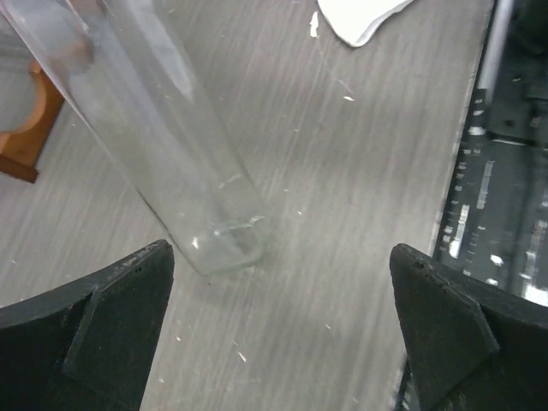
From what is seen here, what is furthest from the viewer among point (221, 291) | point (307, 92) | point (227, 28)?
point (227, 28)

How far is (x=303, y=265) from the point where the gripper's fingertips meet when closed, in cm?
15.1

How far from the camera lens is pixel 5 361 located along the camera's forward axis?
6.2 cm

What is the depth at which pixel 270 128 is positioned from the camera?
0.340m

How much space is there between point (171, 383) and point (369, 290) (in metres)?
0.175

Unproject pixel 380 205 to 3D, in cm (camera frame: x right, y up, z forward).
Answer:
(8.5, 0.0, 29.3)

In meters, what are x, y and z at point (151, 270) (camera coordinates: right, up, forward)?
(-0.041, -0.022, 0.127)

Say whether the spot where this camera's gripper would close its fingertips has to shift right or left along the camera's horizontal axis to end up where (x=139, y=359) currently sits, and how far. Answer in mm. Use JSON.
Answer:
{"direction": "left", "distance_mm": 45}

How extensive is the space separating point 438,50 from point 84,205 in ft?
1.189

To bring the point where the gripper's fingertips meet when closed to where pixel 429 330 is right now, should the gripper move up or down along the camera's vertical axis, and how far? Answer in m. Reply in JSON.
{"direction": "down", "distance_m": 0.018}

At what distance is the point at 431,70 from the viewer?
12.36 inches

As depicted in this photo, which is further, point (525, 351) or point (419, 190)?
point (419, 190)

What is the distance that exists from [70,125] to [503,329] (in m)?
0.443

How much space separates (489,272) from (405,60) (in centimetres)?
19.2

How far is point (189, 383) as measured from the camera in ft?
0.964

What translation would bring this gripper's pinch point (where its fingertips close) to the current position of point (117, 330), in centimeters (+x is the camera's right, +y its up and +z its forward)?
(-4.6, -1.6, -4.7)

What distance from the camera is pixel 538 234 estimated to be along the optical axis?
0.834 feet

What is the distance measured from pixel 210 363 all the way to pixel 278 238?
4.46 inches

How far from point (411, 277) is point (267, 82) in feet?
0.913

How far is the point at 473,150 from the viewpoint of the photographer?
0.285m

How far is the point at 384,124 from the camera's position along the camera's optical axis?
1.022 ft

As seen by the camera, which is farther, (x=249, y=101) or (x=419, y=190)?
(x=249, y=101)

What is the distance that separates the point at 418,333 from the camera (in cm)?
11.5

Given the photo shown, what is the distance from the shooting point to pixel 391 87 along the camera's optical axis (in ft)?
1.048

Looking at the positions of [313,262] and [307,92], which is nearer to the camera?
[313,262]

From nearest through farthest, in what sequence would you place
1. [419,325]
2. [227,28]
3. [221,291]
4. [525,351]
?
1. [525,351]
2. [419,325]
3. [221,291]
4. [227,28]

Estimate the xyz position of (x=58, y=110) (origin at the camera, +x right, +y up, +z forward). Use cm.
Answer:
(-23.7, 10.4, 41.4)
